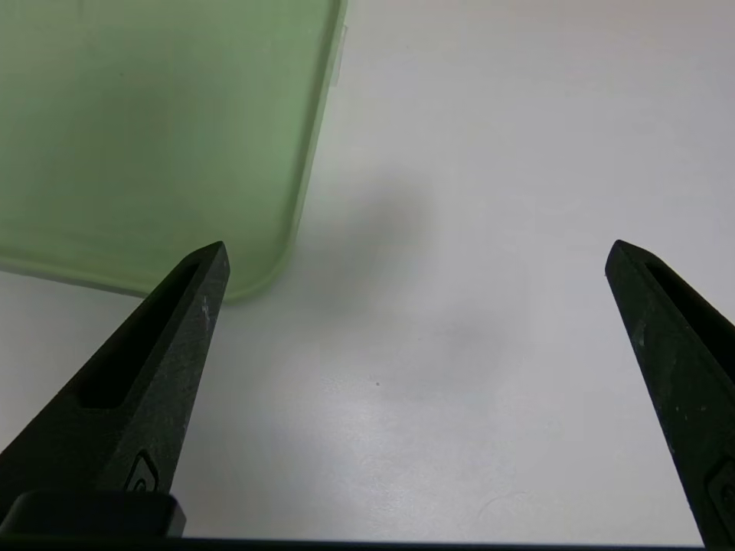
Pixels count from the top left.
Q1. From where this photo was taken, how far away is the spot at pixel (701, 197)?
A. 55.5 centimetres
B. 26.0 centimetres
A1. B

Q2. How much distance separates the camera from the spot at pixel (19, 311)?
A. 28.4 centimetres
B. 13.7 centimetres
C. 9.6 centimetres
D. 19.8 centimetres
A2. D

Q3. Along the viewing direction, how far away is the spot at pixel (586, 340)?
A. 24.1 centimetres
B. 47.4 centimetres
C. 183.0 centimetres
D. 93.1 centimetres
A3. A

